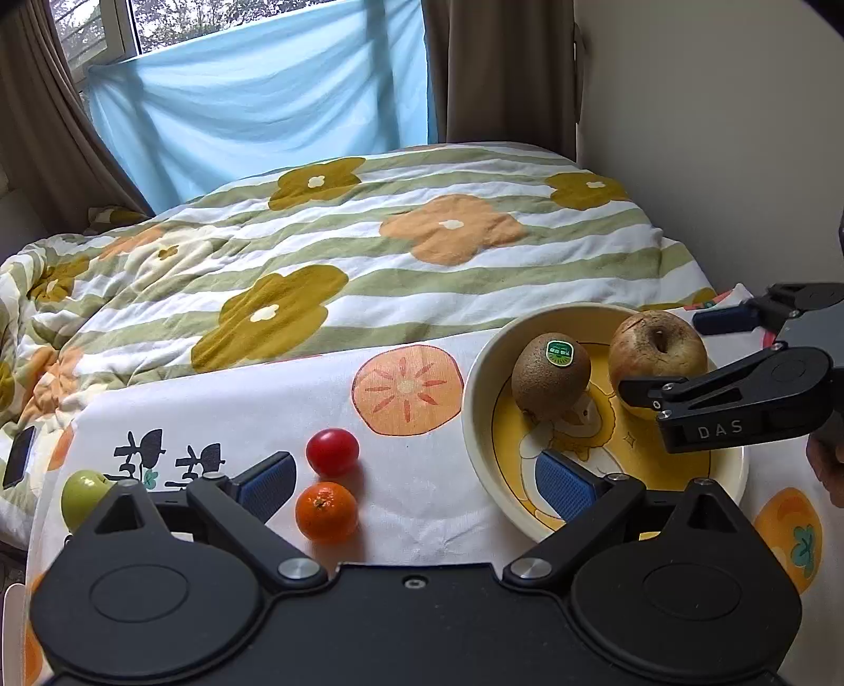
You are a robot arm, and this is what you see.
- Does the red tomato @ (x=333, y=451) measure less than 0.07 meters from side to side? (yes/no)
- Yes.
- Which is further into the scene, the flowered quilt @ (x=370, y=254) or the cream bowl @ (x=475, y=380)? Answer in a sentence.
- Out of the flowered quilt @ (x=370, y=254) and the cream bowl @ (x=475, y=380), the one further from the camera is the flowered quilt.
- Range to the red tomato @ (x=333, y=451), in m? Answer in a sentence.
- The distance between the lens and the red tomato @ (x=333, y=451) is 0.233 meters.
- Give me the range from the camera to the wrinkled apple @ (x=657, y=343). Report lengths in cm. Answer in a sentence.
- From the lens, the wrinkled apple @ (x=657, y=343) is about 21.3 centimeters away.
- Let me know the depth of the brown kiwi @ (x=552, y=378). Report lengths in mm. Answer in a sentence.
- Relative to the camera, the brown kiwi @ (x=552, y=378) sits at a depth of 232 millimeters.
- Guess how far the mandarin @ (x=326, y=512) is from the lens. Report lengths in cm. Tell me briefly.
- The mandarin @ (x=326, y=512) appears at a camera distance of 20.1 centimeters.
